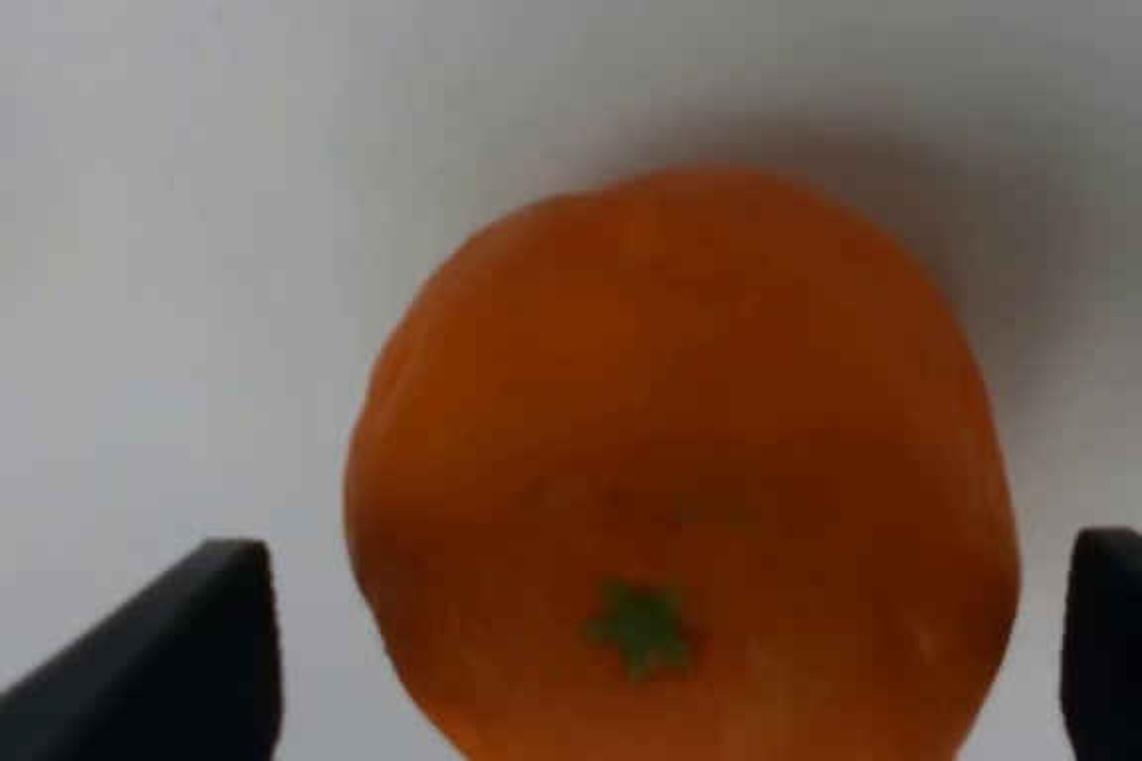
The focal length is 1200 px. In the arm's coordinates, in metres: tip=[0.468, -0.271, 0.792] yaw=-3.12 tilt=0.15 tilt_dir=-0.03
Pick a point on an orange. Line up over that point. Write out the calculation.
Orange: pixel (685, 466)
Going straight down, the gripper lands at: (664, 588)
Offset right in the image: about 0.001 m
Offset up in the image: about 0.013 m
Image right, in the arm's axes = (cos(yaw), sin(yaw)) = (cos(-3.12), sin(-3.12)) = (-1.000, -0.022)
Image up, in the arm's axes = (-sin(yaw), cos(yaw)) = (0.022, -1.000)
Move = offset right * image right + offset up * image up = 0.001 * (-1.000, -0.022) + 0.013 * (0.022, -1.000) = (-0.001, -0.013) m
Target = tip + move = (0.468, -0.271) + (-0.001, -0.013) = (0.467, -0.284) m
Distance to move = sqrt((-0.001)^2 + (-0.013)^2) = 0.013 m
Lined up before moving (within 0.02 m)? 0.013 < 0.02, so yes
